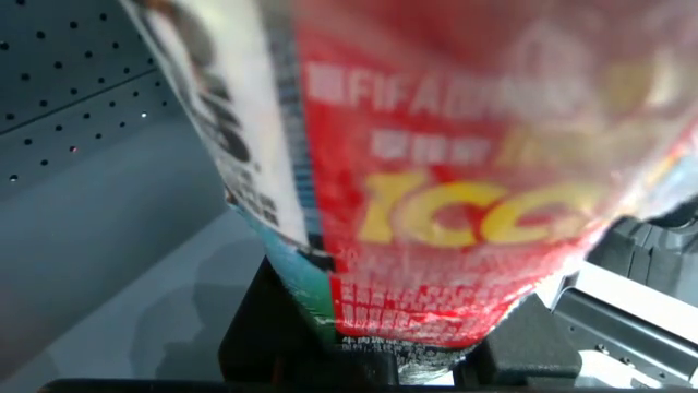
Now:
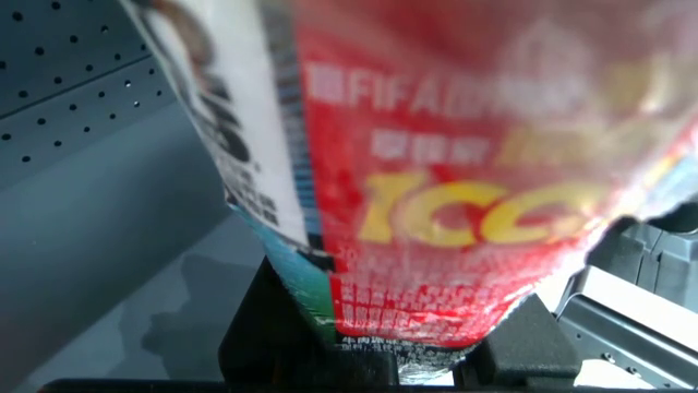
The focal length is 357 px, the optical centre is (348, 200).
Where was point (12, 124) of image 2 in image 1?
[33, 130]
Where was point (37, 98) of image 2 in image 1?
[55, 107]
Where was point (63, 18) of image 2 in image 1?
[80, 36]
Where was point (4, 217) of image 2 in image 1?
[23, 215]
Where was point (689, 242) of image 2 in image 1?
[680, 236]
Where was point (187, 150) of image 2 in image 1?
[189, 154]
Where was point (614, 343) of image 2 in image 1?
[607, 335]
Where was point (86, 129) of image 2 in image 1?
[98, 136]
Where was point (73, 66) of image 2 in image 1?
[87, 78]
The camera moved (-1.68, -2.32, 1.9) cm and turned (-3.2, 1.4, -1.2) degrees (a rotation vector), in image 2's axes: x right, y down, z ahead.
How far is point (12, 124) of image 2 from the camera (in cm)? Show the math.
In image 1: (33, 130)
Lens distortion: small
Corrected for the turn = (33, 130) rotated by (3.2, -1.4, 1.2) degrees = (15, 100)
Disparity in y = 100 - 124 = -24 px
Pixels from centre = 100 - 200 = -100 px
Depth = (focal length * move down - pixels from centre * move ahead) / disparity = (357 * (-2.32) - (-100) * 1.9) / (-24) = (-828.24 - (-190)) / (-24) = -638.24 / (-24) = 26.6 cm
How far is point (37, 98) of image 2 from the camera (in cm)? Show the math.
In image 1: (55, 107)
Lens distortion: small
Corrected for the turn = (55, 107) rotated by (3.2, -1.4, 1.2) degrees = (37, 77)
Disparity in y = 77 - 98 = -21 px
Pixels from centre = 77 - 200 = -123 px
Depth = (focal length * move down - pixels from centre * move ahead) / disparity = (357 * (-2.32) - (-123) * 1.9) / (-21) = (-828.24 - (-233.7)) / (-21) = -594.54 / (-21) = 28.3 cm
